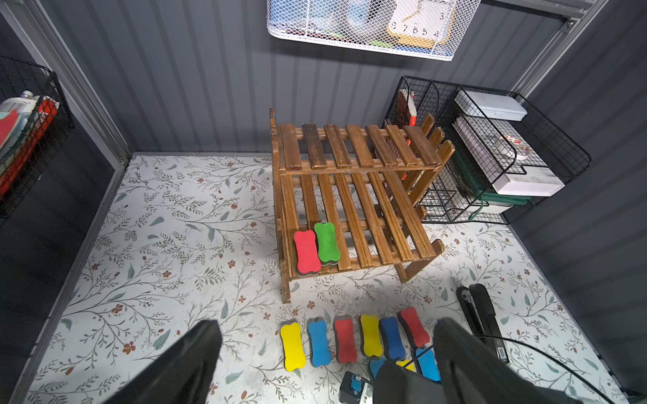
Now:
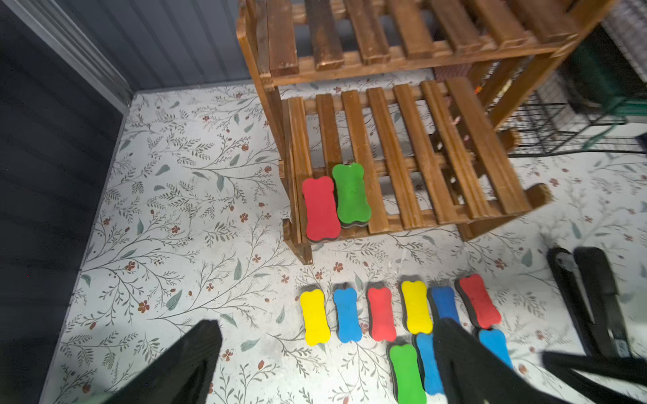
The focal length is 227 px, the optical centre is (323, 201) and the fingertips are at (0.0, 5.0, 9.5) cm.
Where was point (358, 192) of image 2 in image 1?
[331, 241]
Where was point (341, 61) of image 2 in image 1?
[325, 166]
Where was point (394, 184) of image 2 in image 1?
[354, 237]
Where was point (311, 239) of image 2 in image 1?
[300, 272]
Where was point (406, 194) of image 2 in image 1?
[362, 244]
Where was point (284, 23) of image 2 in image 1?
[292, 140]
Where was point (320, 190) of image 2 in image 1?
[307, 239]
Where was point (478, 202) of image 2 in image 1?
[405, 250]
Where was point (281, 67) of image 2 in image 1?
[292, 166]
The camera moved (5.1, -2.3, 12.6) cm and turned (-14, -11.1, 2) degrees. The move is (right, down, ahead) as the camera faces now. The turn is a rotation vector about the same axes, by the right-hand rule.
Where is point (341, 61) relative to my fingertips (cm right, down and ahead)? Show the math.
Match in image 1: (325, 166)
Lens distortion: small, but non-square pixels can throw off triangulation
Estimated depth ≈ 19.5 cm
Right of the camera ≈ 1.6 cm
Down from the camera ≈ -11.3 cm
Offset = (right, down, depth) − fingertips = (1.6, -11.3, 19.5) − (0.0, 5.0, 9.5) = (1.6, -16.3, 10.0) cm
Would closing now pinch that exact spot? no
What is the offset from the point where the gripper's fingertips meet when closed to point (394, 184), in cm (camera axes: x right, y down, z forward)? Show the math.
Match in image 1: (354, 237)
Lens distortion: small
Without the rotation = (354, 237) rotated by (14, 11.1, -2) degrees = (401, 179)
Parallax in x = 401 − 394 = 7 px, too small to triangulate
Estimated depth ≈ 28.3 cm
Right of the camera ≈ 8.9 cm
Down from the camera ≈ -1.9 cm
Offset = (right, down, depth) − fingertips = (8.9, -1.9, 28.3) − (0.0, 5.0, 9.5) = (8.9, -6.9, 18.8) cm
Would closing now pinch that exact spot? no
